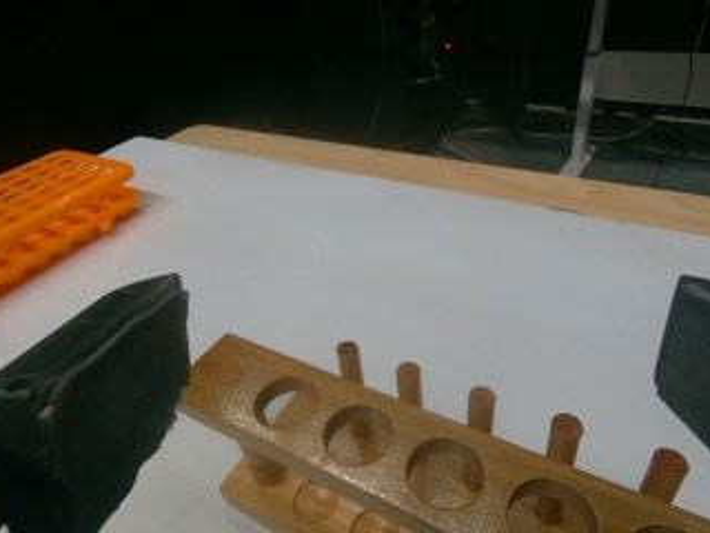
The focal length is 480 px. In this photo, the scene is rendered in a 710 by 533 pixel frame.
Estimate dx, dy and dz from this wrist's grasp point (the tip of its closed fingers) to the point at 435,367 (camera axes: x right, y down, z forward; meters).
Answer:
(0.034, 0.050, 0.166)

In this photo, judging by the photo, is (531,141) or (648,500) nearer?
(648,500)

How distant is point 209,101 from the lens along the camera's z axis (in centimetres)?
159.9

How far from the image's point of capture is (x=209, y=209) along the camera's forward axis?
0.47 meters

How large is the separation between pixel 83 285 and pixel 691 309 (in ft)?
1.37

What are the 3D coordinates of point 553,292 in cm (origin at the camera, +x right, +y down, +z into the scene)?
(13.1, 1.7, 31.3)

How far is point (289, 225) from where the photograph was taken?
42.5 cm

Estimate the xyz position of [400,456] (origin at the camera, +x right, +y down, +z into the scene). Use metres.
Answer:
(0.014, 0.057, 0.145)

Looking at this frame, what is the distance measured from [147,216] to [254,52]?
1323 millimetres

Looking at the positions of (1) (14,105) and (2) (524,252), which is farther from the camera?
(1) (14,105)

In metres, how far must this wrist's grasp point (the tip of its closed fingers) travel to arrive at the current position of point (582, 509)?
0.08

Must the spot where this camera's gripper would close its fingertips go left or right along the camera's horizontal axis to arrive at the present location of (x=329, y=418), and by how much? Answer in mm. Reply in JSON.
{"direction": "left", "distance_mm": 21}

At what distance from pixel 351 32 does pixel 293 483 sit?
1496 mm

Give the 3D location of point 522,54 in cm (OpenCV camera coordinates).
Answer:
(52.9, -66.8, 149.5)

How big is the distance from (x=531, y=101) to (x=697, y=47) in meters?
0.64

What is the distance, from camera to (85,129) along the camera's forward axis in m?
1.23

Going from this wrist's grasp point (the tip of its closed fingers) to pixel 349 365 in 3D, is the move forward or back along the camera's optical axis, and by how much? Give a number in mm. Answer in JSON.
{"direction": "forward", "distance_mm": 89}

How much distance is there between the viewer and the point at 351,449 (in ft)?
0.56

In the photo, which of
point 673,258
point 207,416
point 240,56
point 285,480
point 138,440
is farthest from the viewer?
point 240,56

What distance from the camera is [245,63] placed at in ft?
5.37

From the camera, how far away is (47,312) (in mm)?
370

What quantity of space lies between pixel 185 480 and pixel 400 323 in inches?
5.93

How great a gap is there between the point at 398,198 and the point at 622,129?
5.777 ft

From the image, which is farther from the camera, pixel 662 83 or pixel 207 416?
pixel 662 83

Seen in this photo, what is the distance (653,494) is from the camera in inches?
5.70

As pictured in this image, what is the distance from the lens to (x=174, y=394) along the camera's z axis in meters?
0.08

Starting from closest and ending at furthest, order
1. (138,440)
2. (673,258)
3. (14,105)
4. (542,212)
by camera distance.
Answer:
(138,440) → (673,258) → (542,212) → (14,105)
